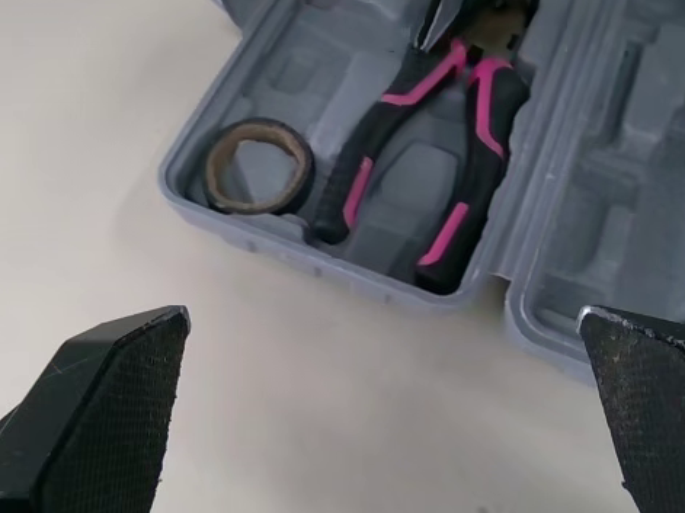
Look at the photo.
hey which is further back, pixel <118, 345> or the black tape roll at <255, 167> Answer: The black tape roll at <255, 167>
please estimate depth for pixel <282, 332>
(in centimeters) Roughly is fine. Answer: 19 centimeters
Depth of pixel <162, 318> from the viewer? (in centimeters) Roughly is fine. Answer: 9 centimeters
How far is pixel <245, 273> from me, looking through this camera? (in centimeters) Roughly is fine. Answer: 20 centimeters
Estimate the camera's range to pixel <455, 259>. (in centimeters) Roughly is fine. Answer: 19 centimeters
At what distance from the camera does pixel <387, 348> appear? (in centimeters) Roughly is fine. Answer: 19 centimeters
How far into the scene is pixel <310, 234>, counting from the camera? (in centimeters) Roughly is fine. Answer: 20 centimeters
